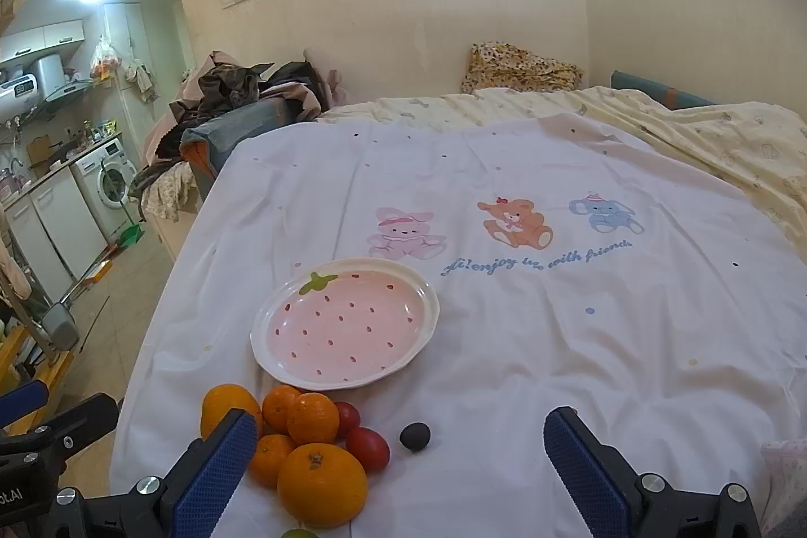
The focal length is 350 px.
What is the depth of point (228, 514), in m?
0.207
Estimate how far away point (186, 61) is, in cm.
237.6
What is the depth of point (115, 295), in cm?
146.3
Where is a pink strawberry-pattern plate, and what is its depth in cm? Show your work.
Pixel: (427, 326)
Edge pixels: (253, 351), (437, 297)
Size in pixels = sqrt((437 - 253)^2 + (351 - 297)^2) = 192 px
Actual size: about 19.7 cm
Depth = focal length * actual size / size in pixels = 350 * 19.7 / 192 = 35.9 cm
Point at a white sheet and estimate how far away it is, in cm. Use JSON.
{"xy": [528, 388], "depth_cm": 28.3}
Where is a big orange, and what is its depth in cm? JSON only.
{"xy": [323, 484], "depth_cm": 19.7}
